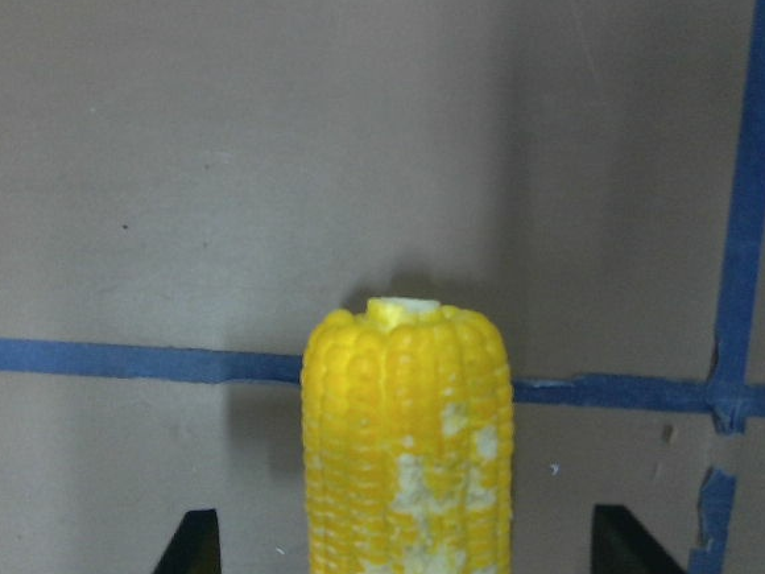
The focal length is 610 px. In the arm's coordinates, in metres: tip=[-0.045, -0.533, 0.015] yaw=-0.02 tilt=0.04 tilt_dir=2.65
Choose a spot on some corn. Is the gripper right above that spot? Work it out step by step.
Corn: pixel (409, 461)
Spot straight below the gripper: (400, 522)
Error right in the picture ≈ 0.001 m
Error up in the picture ≈ 0.027 m
Picture right, in the arm's axes = (cos(yaw), sin(yaw)) = (cos(-0.02), sin(-0.02)) = (1.000, -0.020)
Picture up, in the arm's axes = (-sin(yaw), cos(yaw)) = (0.020, 1.000)
Move = error right × picture right + error up × picture up = 0.001 × (1.000, -0.020) + 0.027 × (0.020, 1.000) = (0.002, 0.027) m
Goal = tip + move = (-0.045, -0.533) + (0.002, 0.027) = (-0.043, -0.506) m
Distance to move = √(0.002² + 0.027²) = 0.027 m
Lined up (within 0.02 m)? 0.027 ≥ 0.02, so no
